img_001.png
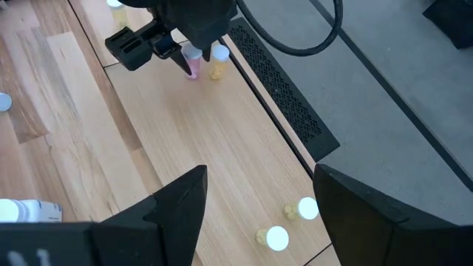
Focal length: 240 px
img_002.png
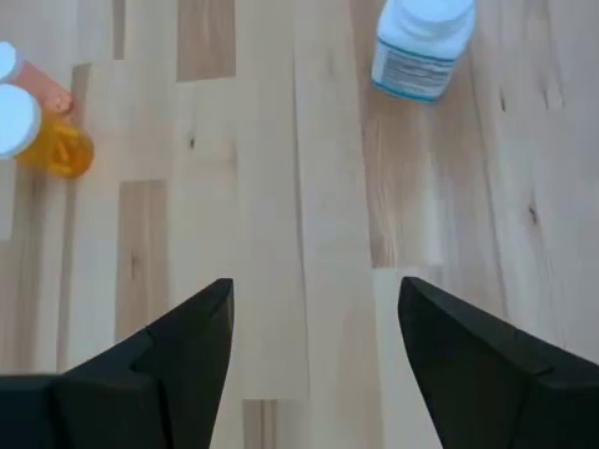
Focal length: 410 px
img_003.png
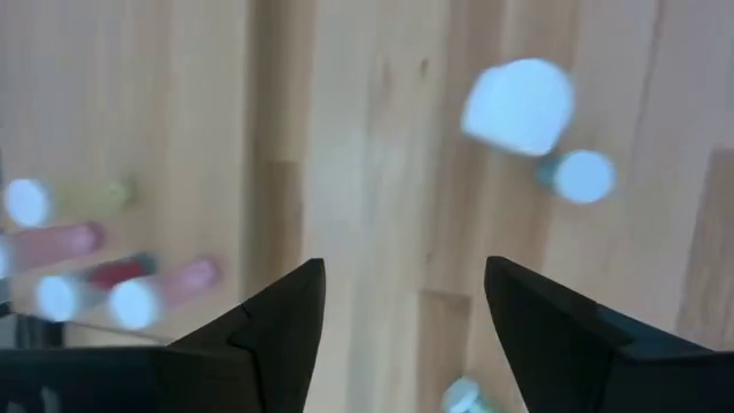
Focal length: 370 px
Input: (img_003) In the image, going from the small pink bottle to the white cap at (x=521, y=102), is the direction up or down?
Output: up
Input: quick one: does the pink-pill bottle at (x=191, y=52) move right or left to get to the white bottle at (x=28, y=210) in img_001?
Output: left
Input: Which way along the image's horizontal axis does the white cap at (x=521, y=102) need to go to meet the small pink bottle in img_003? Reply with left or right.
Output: left
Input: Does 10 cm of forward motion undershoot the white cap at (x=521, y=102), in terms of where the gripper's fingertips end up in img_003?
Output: no
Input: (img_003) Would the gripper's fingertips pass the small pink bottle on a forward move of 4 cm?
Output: no
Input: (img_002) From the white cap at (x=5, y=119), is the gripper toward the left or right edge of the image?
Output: right
